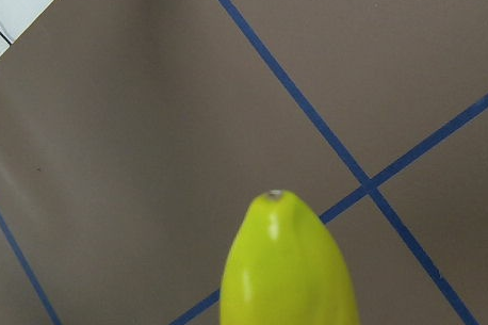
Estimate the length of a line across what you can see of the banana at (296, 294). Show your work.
Physical span ≈ 3.6 cm
Edge pixels: (220, 304), (351, 287)
Apparent span = sqrt((351 - 220)^2 + (304 - 287)^2) = 132 px
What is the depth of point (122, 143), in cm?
56.6
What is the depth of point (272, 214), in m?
0.130
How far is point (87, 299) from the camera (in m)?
0.580
